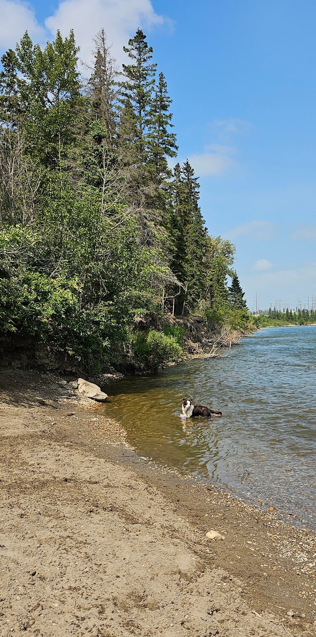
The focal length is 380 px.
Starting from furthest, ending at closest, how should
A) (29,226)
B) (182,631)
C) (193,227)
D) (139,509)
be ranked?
(193,227) → (29,226) → (139,509) → (182,631)

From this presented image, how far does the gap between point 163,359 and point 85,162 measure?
11.5 meters

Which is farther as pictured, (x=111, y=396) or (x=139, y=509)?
(x=111, y=396)

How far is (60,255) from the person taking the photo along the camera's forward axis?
1381cm

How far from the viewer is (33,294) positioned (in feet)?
37.8

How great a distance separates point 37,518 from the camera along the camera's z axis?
15.1 ft

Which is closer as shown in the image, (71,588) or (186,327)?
(71,588)

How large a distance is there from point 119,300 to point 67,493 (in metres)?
9.89

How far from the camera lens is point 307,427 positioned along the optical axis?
10384 millimetres

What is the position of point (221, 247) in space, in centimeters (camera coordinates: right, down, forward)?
(1067, -1205, 6330)

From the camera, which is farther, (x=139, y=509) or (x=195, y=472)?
(x=195, y=472)

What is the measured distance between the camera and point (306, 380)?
61.1 ft

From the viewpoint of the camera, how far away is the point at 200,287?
3929 cm

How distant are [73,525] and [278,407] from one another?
9723 millimetres

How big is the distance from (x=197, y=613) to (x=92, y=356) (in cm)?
1256

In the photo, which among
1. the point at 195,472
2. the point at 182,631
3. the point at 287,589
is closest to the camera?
the point at 182,631

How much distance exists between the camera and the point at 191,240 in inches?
1649

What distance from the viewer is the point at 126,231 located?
50.8 ft

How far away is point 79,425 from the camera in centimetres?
976

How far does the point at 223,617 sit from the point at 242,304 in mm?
76768

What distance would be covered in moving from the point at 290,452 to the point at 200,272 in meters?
33.4

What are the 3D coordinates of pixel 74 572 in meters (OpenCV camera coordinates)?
(-0.81, 2.45, 3.74)

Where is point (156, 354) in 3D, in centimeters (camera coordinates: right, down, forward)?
(-11, 204, 2148)
